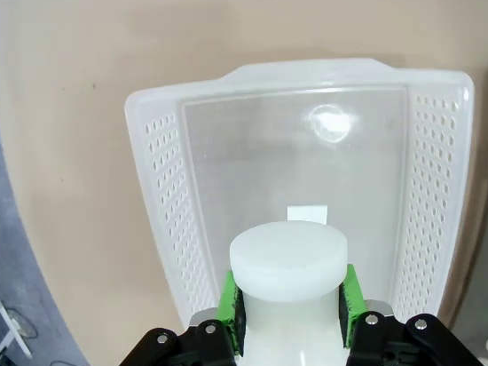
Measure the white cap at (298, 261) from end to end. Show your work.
Real size ≈ 4.7 cm
Opposite edges: (231, 261), (346, 261)
Size in the image = 346 − 231 = 115 px
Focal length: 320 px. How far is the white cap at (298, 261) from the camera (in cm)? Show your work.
Distance from the camera = focal length × real size / size in the image = 320 × 4.7 / 115 = 13.1 cm
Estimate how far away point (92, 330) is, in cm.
33.1
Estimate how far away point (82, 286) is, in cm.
30.4
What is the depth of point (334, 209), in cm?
28.1
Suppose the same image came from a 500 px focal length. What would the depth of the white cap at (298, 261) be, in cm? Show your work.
Distance from the camera = focal length × real size / size in the image = 500 × 4.7 / 115 = 20.4 cm
